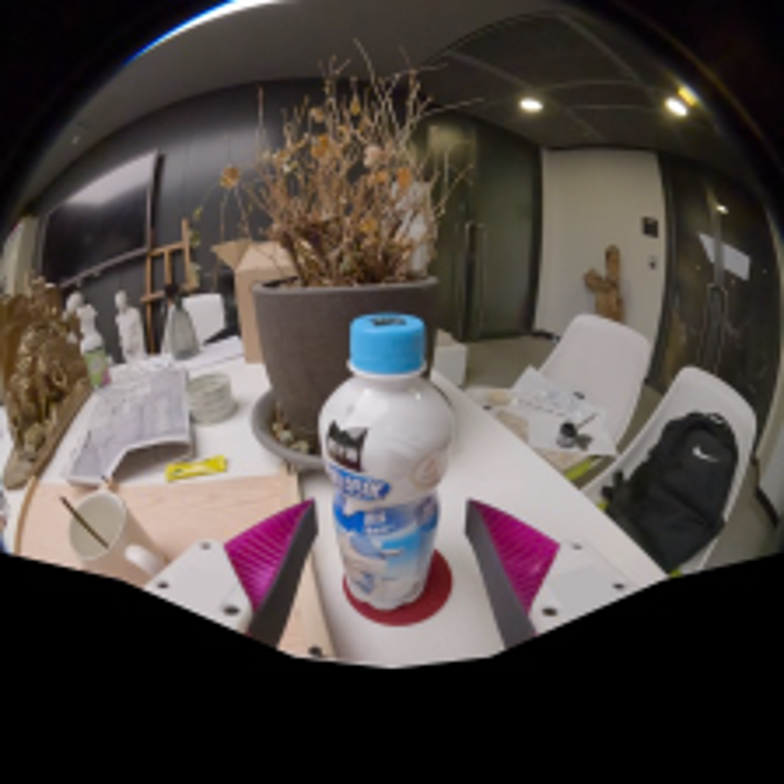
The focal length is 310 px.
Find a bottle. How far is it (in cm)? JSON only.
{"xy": [386, 435], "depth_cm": 11.6}
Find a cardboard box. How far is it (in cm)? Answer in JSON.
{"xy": [264, 264], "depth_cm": 56.5}
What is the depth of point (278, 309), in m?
0.271
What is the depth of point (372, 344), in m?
0.113
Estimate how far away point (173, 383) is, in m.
0.510
